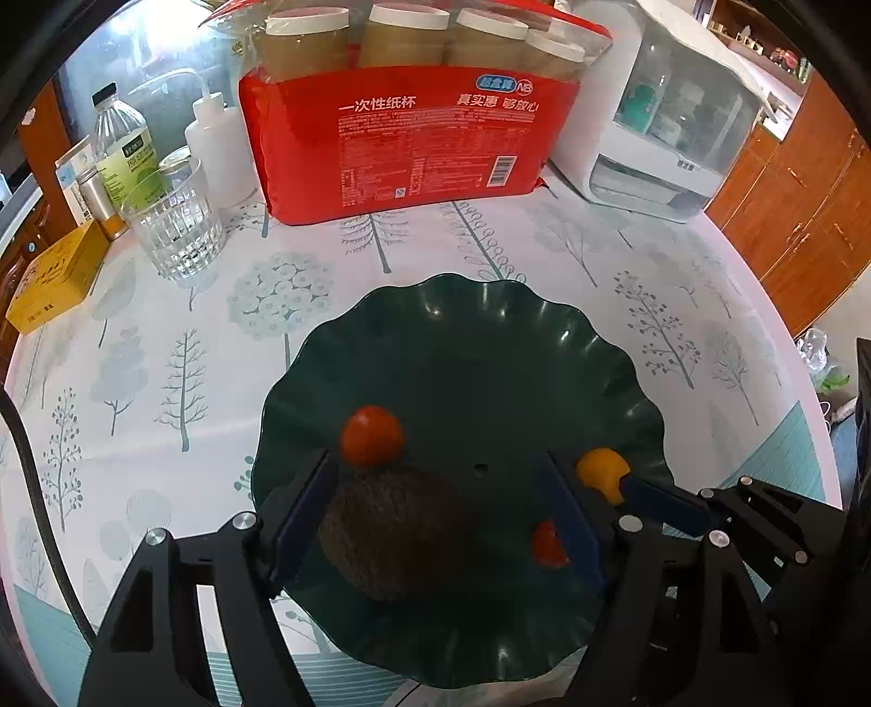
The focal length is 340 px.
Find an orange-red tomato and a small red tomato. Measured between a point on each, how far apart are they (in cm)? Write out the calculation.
Orange-red tomato: pixel (371, 436), depth ≈ 15.8 cm
Small red tomato: pixel (547, 544), depth ≈ 14.8 cm
Difference in the image plane ≈ 10.5 cm
Depth difference = 15.8 - 14.8 = 1.0 cm
Distance = sqrt(difference in the image plane^2 + depth difference^2) = sqrt(10.5^2 + 1.0^2) = 10.5 cm
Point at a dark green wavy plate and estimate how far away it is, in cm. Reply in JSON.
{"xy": [490, 337], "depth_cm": 21.7}
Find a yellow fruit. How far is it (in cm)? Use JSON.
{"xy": [601, 472], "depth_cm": 16.2}
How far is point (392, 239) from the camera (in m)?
0.270
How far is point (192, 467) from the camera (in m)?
0.165
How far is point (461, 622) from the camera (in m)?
0.139
